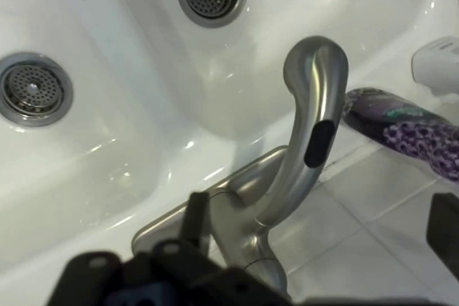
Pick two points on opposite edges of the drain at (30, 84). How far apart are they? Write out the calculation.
True size ≈ 11.1 cm
Endpoints: (30, 53), (30, 126)
Apparent size = 126 − 53 = 73 px
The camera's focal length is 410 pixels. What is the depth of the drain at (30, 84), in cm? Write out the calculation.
Depth = focal length × true size / apparent size = 410 × 11.1 / 73 = 62.3 cm
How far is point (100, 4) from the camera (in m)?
0.44
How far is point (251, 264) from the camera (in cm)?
41.6
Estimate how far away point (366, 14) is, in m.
0.64
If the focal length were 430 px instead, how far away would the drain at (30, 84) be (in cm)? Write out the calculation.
Depth = focal length × true size / apparent size = 430 × 11.1 / 73 = 65.4 cm
